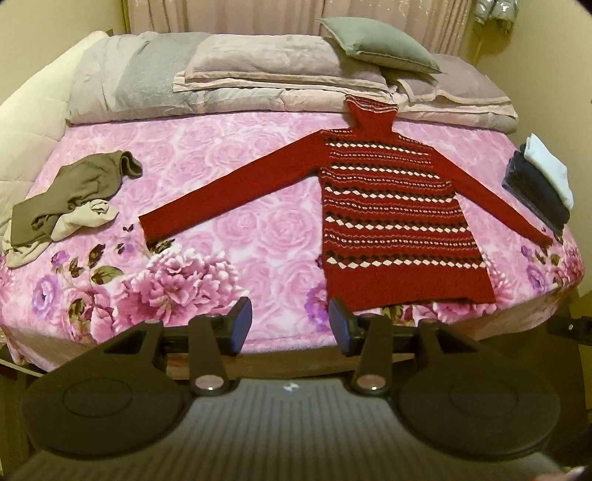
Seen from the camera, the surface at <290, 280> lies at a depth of 506 mm.
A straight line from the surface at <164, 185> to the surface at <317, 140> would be 431 mm long.
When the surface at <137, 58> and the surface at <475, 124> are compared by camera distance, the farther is the surface at <475, 124>.
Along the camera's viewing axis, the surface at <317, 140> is 747 mm out.
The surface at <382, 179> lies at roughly 679 mm from the camera.
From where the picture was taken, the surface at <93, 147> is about 698 mm away.
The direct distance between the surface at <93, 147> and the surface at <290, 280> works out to 775 mm.
